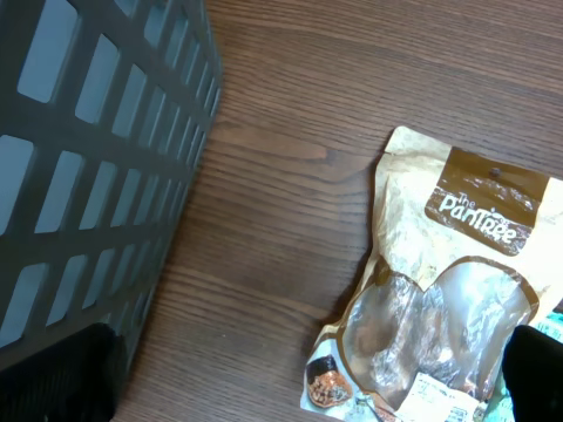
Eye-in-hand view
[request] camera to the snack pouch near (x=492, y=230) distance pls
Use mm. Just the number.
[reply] 259
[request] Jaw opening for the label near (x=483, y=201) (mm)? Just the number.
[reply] 70
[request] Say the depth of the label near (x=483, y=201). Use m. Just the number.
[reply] 0.261
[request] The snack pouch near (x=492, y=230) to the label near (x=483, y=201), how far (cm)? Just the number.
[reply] 2.1
